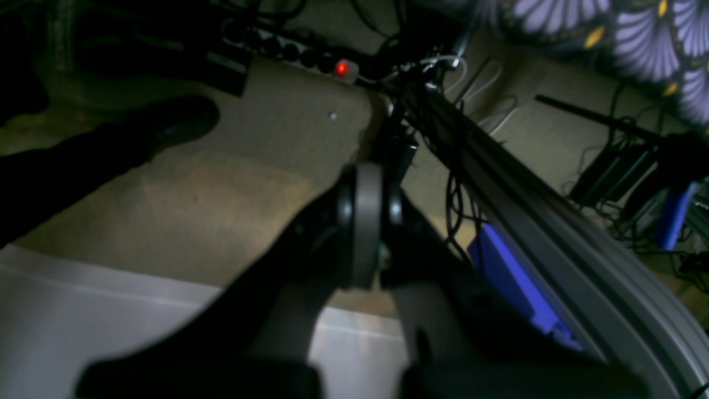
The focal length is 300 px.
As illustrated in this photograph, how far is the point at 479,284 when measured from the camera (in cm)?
7.0

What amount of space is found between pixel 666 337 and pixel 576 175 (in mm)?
1107

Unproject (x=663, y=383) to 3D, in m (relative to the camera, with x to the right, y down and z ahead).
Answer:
(0.192, 0.114, 0.185)

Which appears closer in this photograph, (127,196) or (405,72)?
(405,72)

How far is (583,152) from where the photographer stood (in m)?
1.048

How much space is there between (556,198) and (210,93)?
79.8cm

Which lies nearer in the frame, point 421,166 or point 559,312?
point 559,312

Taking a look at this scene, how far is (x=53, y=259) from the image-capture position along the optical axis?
1071mm

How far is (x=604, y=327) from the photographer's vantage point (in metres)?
0.214

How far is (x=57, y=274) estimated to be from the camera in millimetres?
1046

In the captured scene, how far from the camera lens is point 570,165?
1.074 m

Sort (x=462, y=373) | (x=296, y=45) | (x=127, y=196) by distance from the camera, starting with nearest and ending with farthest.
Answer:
(x=462, y=373)
(x=296, y=45)
(x=127, y=196)

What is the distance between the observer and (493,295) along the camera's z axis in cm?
6.7

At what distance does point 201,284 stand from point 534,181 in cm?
120.1

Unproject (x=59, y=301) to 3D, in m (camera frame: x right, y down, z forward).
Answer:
(-1.040, 0.344, 1.024)

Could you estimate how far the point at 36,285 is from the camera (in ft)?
3.356

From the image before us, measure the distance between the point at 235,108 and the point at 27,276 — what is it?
99.8 centimetres

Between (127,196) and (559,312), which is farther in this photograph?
(127,196)

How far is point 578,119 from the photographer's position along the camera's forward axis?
98.2 centimetres

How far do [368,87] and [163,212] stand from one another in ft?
2.491

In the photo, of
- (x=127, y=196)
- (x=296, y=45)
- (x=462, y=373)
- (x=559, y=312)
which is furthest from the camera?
(x=127, y=196)

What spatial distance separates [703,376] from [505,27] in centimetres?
25.6

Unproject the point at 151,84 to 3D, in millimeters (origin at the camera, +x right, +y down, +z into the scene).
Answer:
(-512, -291, 734)
